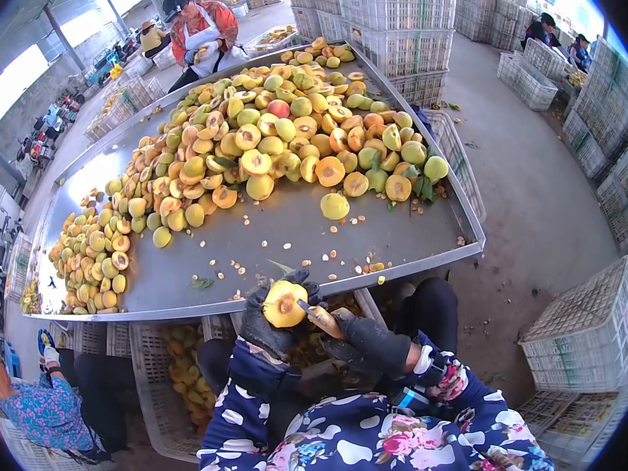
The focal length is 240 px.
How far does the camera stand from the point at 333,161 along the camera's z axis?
55.4 centimetres

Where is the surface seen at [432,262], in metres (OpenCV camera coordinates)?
(0.225, 0.052, 0.419)

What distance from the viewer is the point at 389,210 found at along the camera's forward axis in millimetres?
534

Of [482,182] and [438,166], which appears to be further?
[482,182]

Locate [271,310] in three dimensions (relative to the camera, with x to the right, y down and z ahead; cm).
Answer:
(-5.9, 10.6, 32.3)

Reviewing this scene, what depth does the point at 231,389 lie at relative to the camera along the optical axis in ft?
0.911

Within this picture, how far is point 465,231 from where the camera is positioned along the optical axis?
46.5 cm

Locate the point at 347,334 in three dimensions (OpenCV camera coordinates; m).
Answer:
(0.045, 0.128, 0.292)

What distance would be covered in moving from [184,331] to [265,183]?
652mm

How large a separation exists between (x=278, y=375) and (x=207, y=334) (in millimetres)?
388

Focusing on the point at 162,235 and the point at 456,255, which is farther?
the point at 162,235

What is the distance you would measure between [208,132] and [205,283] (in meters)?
0.383

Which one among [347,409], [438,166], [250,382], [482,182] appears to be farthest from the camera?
[482,182]

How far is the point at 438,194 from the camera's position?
1.721ft

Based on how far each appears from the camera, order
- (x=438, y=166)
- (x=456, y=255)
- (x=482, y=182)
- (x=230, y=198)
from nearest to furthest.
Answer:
1. (x=456, y=255)
2. (x=438, y=166)
3. (x=230, y=198)
4. (x=482, y=182)

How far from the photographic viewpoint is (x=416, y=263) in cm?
42.2

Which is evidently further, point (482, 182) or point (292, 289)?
point (482, 182)

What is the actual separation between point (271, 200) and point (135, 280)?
48.3cm

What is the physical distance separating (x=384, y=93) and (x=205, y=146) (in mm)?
618

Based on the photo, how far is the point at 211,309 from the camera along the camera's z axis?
1.432 ft

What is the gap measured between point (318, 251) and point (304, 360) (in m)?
0.405

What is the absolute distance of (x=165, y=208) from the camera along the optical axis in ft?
1.827

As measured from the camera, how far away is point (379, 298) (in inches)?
35.09
